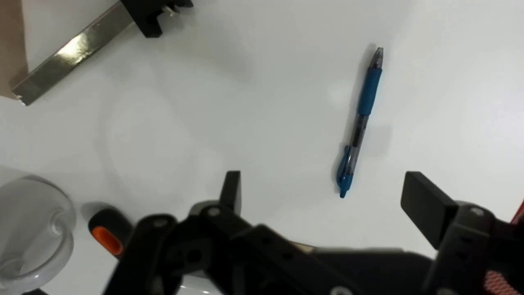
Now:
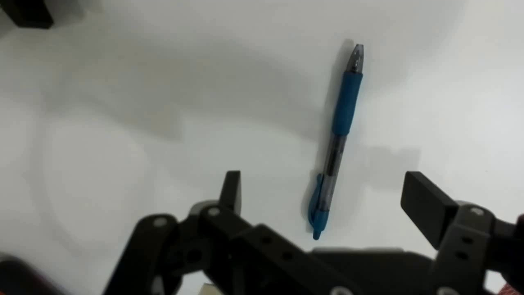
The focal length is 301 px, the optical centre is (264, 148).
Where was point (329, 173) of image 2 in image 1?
[354, 145]
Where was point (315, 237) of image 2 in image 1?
[341, 196]
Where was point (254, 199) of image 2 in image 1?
[295, 164]
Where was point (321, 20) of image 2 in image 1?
[352, 30]
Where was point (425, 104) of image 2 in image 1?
[430, 92]
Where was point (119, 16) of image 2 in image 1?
[207, 28]
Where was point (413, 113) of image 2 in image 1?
[420, 99]
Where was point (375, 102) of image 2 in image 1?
[391, 90]
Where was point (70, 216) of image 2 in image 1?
[157, 175]
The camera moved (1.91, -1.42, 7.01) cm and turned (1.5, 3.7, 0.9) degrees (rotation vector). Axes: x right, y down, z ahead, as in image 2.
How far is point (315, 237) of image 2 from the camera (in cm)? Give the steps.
Match in image 1: (341, 196)
Lens distortion: small
Corrected for the turn = (341, 196) rotated by (-1.5, -3.7, -0.9) degrees = (322, 202)
Disparity in y = 202 − 237 = -35 px
Pixels from centre = 202 − 148 = 54 px
Depth = (focal length × move down − pixels from centre × move ahead) ÷ disparity = (301 × (-1.42) − 54 × 7.01) ÷ (-35) = (-427.42 − 378.54) ÷ (-35) = -805.96 ÷ (-35) = 23.0 cm
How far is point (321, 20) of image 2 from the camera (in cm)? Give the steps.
Match in image 1: (352, 30)
Lens distortion: small
Corrected for the turn = (352, 30) rotated by (-1.5, -3.7, -0.9) degrees = (329, 40)
Disparity in y = 40 − 20 = 20 px
Pixels from centre = 40 − 148 = -108 px
Depth = (focal length × move down − pixels from centre × move ahead) ÷ disparity = (301 × (-1.42) − (-108) × 7.01) ÷ 20 = (-427.42 − (-757.08)) ÷ 20 = 329.66 ÷ 20 = 16.5 cm
